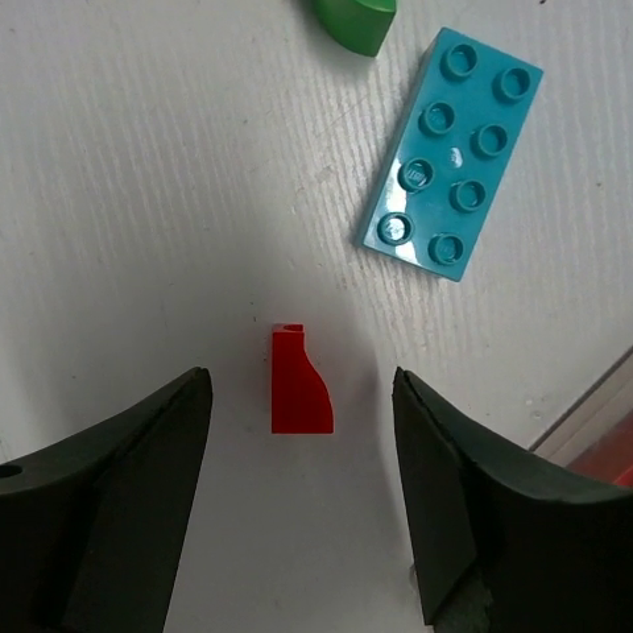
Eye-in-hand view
I need to line up with the cyan brick at pixel x=454, y=152. How far sideways?
A) 4 centimetres left
B) 4 centimetres right
B

Does the TCP fall short of the cyan brick at pixel x=454, y=152 after 8.2 centimetres along its heading?
A) Yes
B) No
B

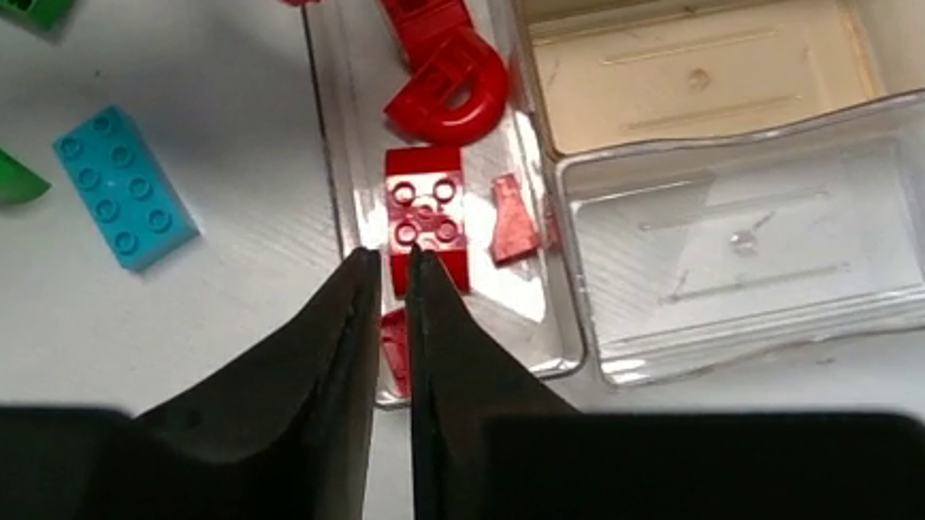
I need to line up with the tray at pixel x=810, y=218. How far sideways?
A) 16 centimetres left
B) 16 centimetres right
B

Does the TCP fall short of the cyan-blue brick after 8 centimetres along its heading?
A) No
B) Yes
B

